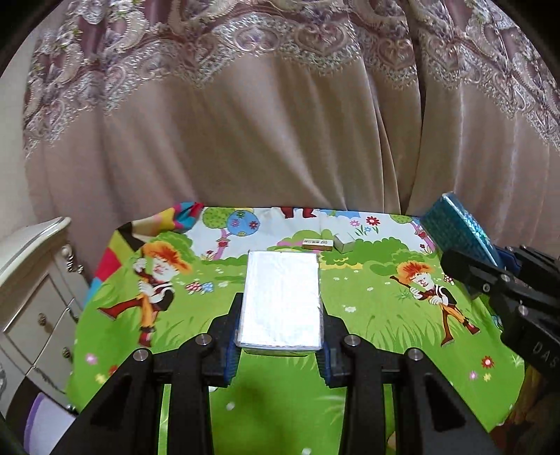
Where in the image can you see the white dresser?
(32, 280)

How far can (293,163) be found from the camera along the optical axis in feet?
1.79

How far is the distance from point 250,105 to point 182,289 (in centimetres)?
45.1

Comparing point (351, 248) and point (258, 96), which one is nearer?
point (258, 96)

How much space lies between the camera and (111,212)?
539 mm

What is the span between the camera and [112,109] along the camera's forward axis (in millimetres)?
359

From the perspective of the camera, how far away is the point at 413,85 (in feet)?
1.15

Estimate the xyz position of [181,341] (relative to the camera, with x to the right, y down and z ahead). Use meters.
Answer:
(-0.157, 0.164, 0.306)

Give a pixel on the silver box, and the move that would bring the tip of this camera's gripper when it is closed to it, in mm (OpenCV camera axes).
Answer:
[282, 303], offset (3, -8, -40)

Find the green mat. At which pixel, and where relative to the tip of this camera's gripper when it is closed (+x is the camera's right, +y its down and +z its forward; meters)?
(368,315), offset (0.164, 0.096, 0.215)

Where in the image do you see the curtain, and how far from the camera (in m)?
(263,140), 0.499 m

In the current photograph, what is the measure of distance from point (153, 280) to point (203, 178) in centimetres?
34.2

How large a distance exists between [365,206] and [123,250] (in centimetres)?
65.8

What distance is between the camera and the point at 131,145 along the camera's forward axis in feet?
1.46

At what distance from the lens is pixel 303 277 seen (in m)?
0.10

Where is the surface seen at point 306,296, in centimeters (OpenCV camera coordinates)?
(1.3, 2.4, 9.2)

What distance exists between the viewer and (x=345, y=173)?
0.56 metres

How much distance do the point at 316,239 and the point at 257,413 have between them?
0.45m

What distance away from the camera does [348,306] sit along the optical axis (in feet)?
1.22

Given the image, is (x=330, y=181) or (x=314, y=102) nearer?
(x=314, y=102)

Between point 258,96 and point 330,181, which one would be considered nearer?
point 258,96
